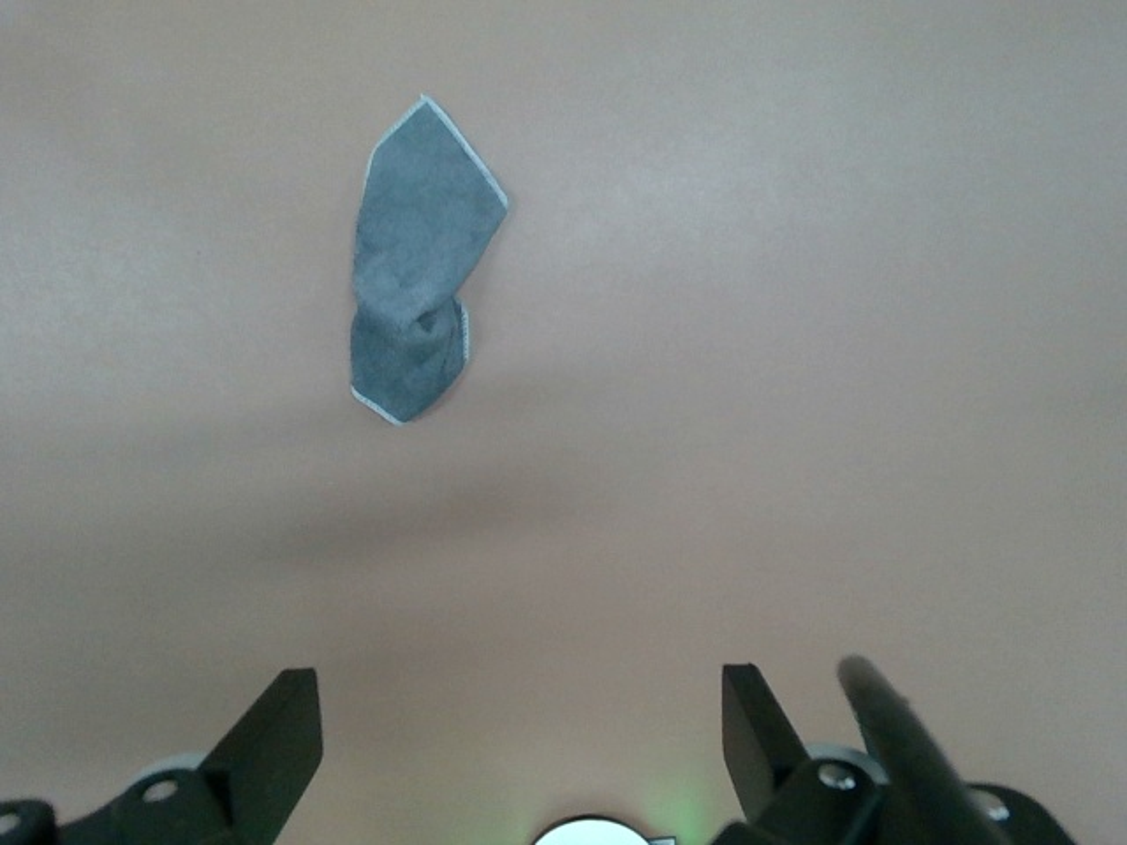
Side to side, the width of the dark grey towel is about 95 mm.
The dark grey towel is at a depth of 573 mm.
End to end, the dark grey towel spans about 253 mm.
